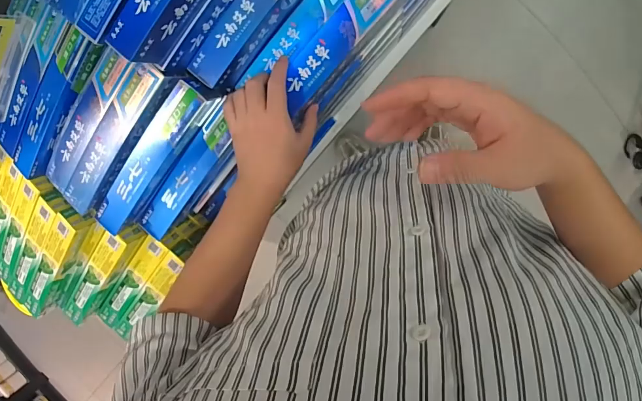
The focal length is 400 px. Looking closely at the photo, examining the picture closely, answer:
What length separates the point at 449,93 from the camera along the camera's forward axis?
239 millimetres

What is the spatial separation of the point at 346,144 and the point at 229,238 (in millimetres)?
878

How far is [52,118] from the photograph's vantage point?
0.406m

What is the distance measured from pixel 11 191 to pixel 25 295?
6.91 inches

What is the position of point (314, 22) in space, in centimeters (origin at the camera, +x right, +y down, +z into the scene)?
(-0.3, -21.2, 44.4)

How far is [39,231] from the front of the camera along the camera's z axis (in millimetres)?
450

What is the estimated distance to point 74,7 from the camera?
0.322 metres

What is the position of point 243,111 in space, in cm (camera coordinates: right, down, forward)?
(-8.4, -9.8, 42.5)

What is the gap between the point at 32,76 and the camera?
15.00 inches

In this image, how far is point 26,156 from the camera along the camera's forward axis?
41.5 centimetres

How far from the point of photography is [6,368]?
6.210 ft

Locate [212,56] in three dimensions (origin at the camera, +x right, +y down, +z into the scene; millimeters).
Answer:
(-118, -162, 414)

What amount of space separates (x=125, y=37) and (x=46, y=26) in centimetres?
15.6

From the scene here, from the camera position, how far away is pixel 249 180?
16.85 inches

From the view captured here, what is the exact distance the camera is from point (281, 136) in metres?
0.419
